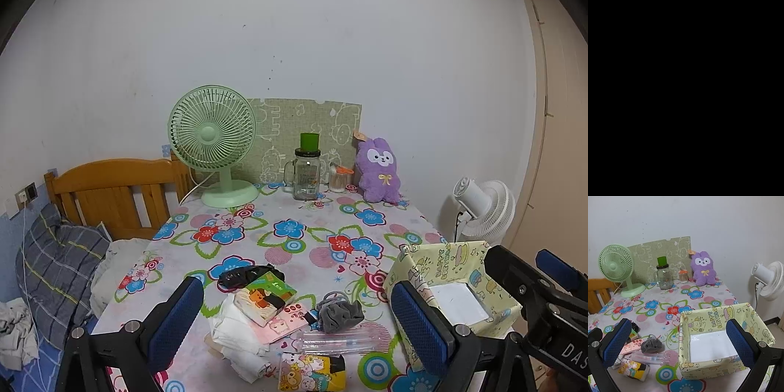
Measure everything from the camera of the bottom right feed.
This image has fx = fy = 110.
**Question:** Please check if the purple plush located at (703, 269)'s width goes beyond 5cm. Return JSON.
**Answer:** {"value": true}

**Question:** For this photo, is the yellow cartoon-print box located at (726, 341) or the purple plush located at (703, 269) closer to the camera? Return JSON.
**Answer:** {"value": "yellow cartoon-print box"}

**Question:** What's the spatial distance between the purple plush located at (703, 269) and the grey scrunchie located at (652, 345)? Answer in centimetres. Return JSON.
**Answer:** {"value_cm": 49.0}

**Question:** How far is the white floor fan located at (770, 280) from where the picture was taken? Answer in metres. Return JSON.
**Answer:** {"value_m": 0.566}

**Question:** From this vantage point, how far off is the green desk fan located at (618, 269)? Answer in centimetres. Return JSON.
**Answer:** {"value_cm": 52.8}

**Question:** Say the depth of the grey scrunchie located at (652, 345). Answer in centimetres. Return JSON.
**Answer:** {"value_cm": 26.4}

